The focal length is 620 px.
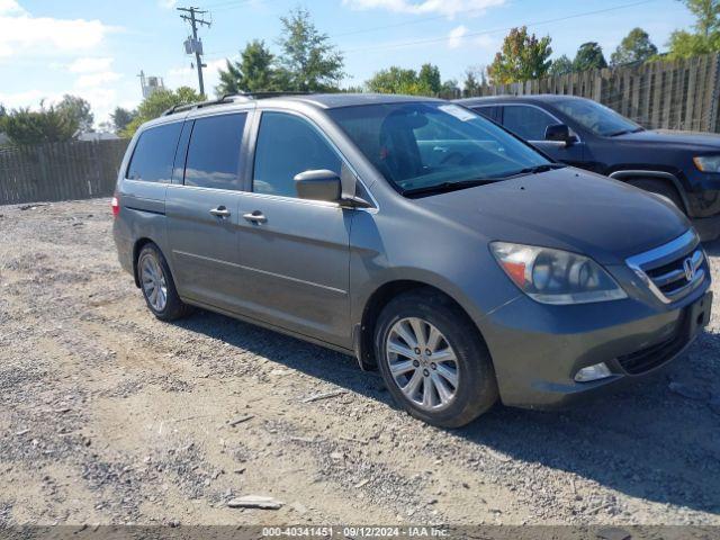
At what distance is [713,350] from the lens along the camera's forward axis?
436 cm

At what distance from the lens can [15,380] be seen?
16.0ft

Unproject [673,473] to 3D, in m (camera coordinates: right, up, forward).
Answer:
(1.54, -1.00, 3.07)

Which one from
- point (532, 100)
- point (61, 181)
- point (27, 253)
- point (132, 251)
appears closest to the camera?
point (132, 251)

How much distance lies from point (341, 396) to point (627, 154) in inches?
189

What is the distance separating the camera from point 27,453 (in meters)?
3.76

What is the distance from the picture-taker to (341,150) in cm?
396

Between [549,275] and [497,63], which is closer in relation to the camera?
[549,275]

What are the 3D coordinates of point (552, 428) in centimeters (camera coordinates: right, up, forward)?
(111, -91, 358)

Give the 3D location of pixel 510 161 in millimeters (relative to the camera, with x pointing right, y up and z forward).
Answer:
(1063, 768, 4410)

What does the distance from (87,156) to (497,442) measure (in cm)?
2042

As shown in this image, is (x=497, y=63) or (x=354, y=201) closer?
(x=354, y=201)

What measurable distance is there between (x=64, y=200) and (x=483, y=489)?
2002cm

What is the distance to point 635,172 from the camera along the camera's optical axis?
705 cm

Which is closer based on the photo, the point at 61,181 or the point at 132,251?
the point at 132,251

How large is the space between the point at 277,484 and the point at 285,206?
5.99 ft

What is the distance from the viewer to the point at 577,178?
13.7 feet

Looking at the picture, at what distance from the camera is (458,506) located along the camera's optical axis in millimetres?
2959

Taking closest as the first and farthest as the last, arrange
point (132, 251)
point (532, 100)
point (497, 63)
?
point (132, 251), point (532, 100), point (497, 63)

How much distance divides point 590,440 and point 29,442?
3.36 metres

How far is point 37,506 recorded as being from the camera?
3.22 m

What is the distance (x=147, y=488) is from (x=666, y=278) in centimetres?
294

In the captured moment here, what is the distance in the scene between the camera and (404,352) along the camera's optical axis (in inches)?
143
